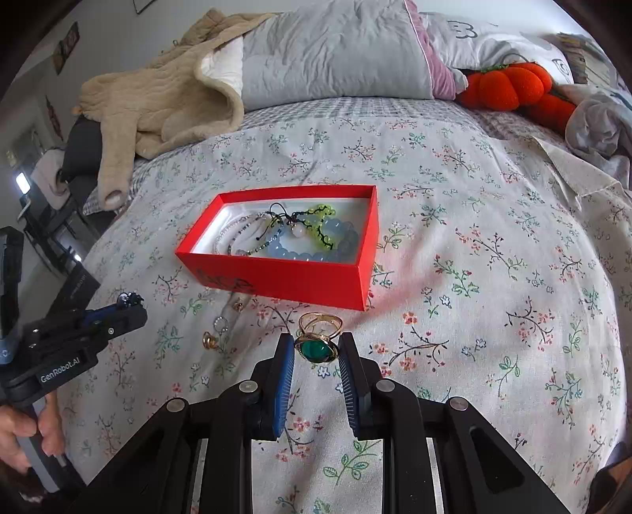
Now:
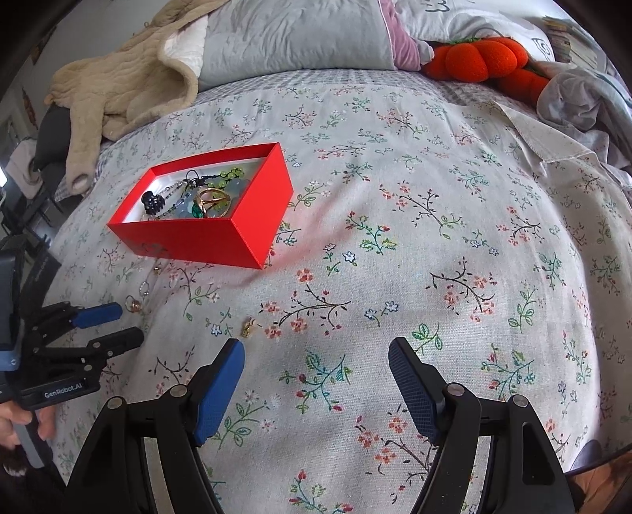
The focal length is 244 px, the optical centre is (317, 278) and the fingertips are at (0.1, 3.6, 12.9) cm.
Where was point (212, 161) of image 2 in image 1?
[296, 196]
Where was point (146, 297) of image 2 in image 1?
[225, 334]
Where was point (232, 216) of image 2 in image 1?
[357, 263]
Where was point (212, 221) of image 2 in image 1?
[330, 266]
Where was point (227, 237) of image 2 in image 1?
[340, 281]
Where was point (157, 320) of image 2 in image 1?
[249, 360]
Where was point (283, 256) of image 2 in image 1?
[383, 298]
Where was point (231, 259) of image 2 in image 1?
[331, 300]
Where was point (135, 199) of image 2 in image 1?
[204, 228]
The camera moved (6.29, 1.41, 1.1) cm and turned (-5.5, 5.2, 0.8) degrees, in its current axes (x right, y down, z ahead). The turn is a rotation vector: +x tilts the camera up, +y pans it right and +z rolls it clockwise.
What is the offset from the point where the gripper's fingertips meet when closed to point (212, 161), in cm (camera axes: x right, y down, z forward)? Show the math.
Match in image 1: (296, 196)
Lens distortion: too large to triangulate
Depth ≈ 20.5 cm
Right of the camera ≈ -10.4 cm
Down from the camera ≈ -11.5 cm
Offset = (right, down, depth) - fingertips = (-10.4, -11.5, 20.5) - (0.1, 3.6, 12.9) = (-10.5, -15.1, 7.6) cm
Between the fingers? no
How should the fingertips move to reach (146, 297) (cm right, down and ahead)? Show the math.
Match in image 1: (225, 334)
Lens distortion: too large to triangulate
Depth ≈ 19.3 cm
Right of the camera ≈ -16.5 cm
Down from the camera ≈ 1.9 cm
Offset = (right, down, depth) - fingertips = (-16.5, 1.9, 19.3) - (0.1, 3.6, 12.9) = (-16.6, -1.7, 6.4) cm
Between the fingers? no
